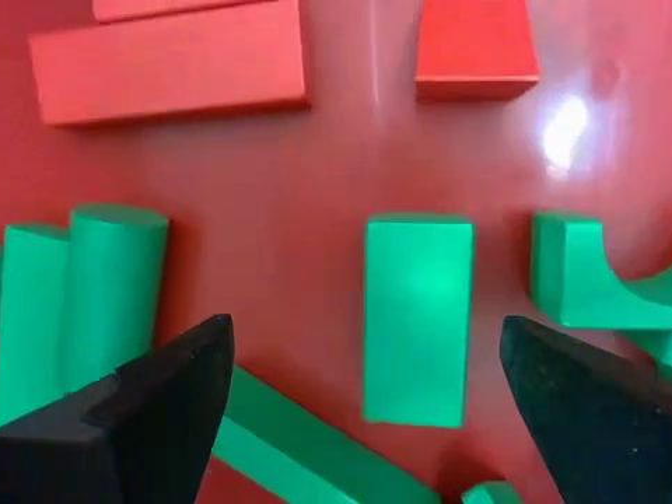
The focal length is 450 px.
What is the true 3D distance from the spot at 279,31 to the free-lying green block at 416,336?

Approx. 9.3 cm.

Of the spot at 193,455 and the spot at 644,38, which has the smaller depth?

The spot at 193,455.

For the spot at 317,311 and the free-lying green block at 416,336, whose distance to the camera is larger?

The spot at 317,311.

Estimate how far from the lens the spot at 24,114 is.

Approx. 16.2 cm.

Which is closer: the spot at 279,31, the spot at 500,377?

The spot at 279,31.

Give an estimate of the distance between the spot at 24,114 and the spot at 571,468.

Approx. 19.7 cm.

